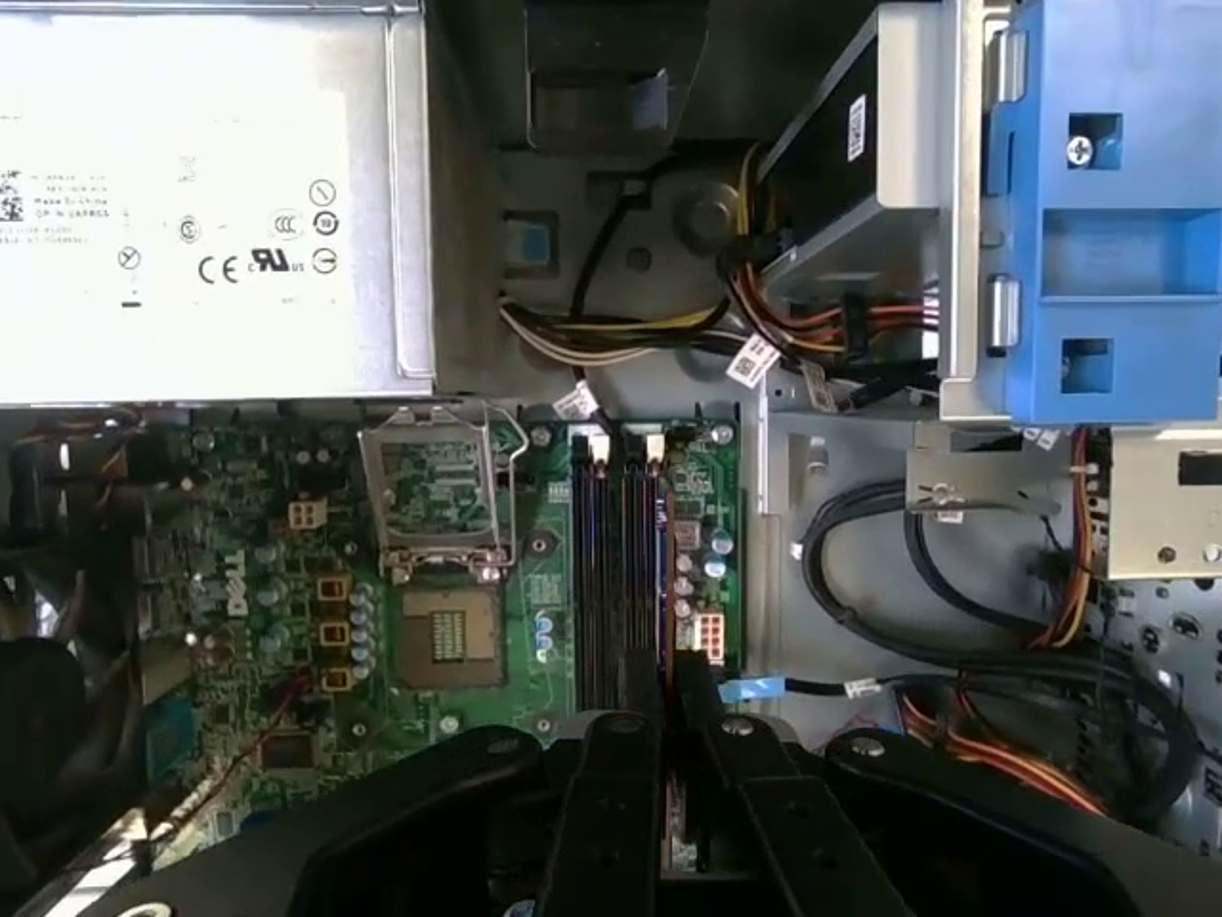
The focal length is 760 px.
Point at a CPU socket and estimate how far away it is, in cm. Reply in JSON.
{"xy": [449, 633], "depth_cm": 30.4}
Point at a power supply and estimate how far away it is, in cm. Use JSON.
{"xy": [191, 191], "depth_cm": 15.0}
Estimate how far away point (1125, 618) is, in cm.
29.3
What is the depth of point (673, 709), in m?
0.145
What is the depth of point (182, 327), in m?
0.152
